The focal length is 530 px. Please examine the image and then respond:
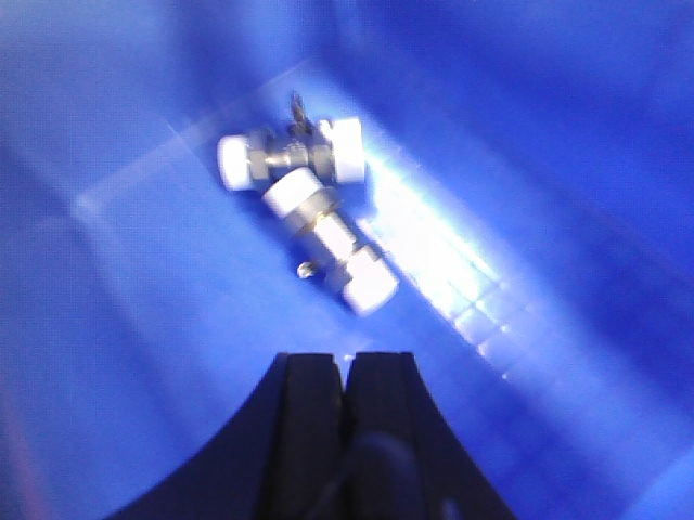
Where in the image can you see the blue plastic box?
[130,325]

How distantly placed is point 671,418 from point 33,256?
0.356 m

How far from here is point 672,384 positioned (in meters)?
0.278

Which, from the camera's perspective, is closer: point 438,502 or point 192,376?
point 438,502

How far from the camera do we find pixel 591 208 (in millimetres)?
330

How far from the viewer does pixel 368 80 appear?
402 millimetres

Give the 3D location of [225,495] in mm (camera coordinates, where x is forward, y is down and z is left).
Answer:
(66, 32, 13)

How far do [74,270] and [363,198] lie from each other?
0.187 m

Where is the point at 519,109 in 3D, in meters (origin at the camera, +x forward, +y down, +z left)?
(0.333, -0.078, -0.115)

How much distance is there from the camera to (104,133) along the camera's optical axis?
1.150 ft

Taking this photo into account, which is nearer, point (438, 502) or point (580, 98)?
point (438, 502)

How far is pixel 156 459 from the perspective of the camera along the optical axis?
0.245 metres

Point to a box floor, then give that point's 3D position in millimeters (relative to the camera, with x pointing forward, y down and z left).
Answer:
[163,325], at (328, 55, 104)

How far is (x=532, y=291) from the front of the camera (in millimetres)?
316

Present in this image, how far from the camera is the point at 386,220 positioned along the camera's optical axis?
1.162 ft

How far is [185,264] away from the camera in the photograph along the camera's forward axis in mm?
349

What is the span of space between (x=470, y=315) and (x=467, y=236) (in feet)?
0.176

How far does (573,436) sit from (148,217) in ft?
0.952
